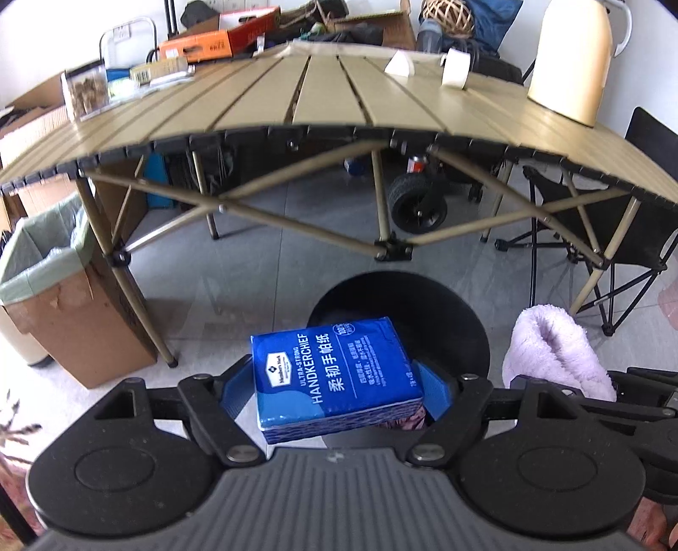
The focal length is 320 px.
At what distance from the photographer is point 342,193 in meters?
1.08

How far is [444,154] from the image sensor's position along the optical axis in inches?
11.42

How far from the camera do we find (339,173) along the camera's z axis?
46.63 inches

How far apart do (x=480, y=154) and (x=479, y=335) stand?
23.2 cm

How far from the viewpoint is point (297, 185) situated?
3.660 ft

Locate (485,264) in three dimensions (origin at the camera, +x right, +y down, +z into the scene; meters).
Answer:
(0.432, -0.054, 0.854)

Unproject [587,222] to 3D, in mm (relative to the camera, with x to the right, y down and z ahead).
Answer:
(467, -113, 448)

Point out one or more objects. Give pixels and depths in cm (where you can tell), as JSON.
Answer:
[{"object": "blue handkerchief tissue pack", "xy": [331, 373], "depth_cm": 13.0}, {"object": "slatted folding table", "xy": [322, 98], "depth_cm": 26.2}, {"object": "round black bin", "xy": [424, 305], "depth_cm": 44.9}, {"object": "cream thermos", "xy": [572, 59]}, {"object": "white tape roll", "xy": [456, 73], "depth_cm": 36.2}, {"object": "snack jar", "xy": [85, 89]}]

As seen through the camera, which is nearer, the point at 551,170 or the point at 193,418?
the point at 193,418

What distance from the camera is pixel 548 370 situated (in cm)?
15.5

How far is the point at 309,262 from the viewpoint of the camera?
32.92 inches

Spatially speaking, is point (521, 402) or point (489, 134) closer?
point (521, 402)

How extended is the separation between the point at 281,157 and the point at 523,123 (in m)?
1.16

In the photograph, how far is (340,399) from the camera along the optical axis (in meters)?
0.12

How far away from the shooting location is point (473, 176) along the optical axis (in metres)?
0.31

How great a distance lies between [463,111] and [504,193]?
0.365 ft

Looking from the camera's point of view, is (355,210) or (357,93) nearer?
(357,93)

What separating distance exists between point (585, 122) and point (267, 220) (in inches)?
21.88
